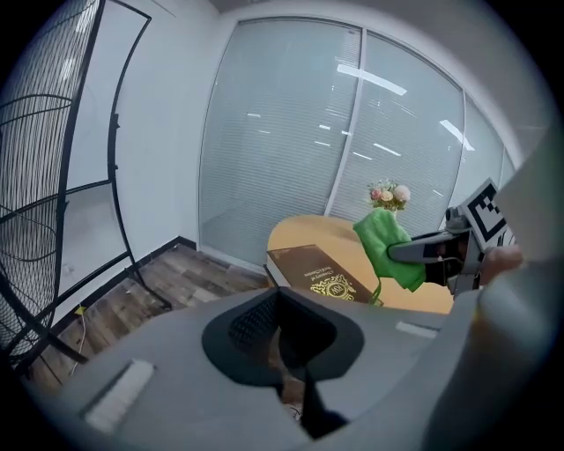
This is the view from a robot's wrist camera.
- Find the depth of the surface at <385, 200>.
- Depth: 40.8cm.
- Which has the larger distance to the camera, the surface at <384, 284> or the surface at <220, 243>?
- Looks like the surface at <220, 243>.
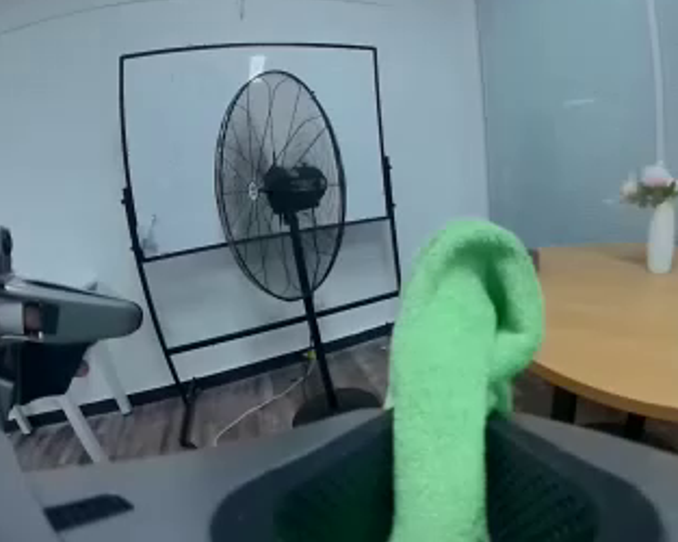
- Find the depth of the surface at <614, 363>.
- Depth: 39.7cm.
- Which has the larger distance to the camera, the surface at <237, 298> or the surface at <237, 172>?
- Looks like the surface at <237, 298>.
